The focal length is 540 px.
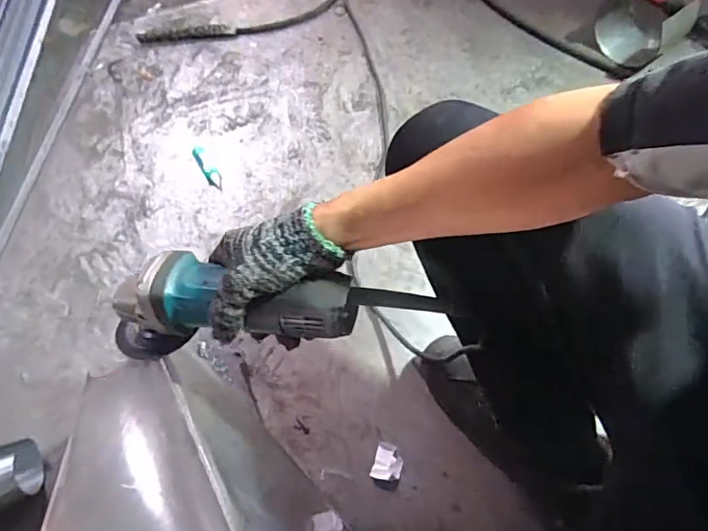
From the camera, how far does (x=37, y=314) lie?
0.922 m

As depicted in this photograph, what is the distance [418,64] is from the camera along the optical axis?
1.097 metres

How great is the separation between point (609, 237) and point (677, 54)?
83.4 cm

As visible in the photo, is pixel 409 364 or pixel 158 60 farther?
pixel 158 60

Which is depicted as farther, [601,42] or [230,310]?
[601,42]

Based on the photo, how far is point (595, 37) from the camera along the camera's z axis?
3.503 ft

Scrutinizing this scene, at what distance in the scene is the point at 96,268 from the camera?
93.9 centimetres

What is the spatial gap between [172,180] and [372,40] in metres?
0.510

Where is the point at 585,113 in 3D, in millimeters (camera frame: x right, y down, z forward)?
(166, -110, 387)

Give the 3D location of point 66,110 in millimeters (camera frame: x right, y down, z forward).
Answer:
(-589, -319, 1103)

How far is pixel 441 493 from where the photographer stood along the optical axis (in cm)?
75.8

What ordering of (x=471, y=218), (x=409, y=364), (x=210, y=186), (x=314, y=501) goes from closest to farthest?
(x=471, y=218) → (x=314, y=501) → (x=409, y=364) → (x=210, y=186)

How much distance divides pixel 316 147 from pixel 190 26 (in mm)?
429

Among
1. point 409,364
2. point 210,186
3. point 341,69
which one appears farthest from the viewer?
point 341,69

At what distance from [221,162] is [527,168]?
72.9 cm

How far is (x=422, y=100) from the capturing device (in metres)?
1.059

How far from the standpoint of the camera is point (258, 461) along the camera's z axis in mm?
770

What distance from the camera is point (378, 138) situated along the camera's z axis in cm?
101.7

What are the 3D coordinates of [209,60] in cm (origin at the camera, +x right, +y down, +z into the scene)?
(-30.4, -43.1, 112.8)

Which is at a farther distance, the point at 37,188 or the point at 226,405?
the point at 37,188

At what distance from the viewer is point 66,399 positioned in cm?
84.5

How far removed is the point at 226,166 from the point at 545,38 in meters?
0.712

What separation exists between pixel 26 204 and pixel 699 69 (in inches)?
41.80
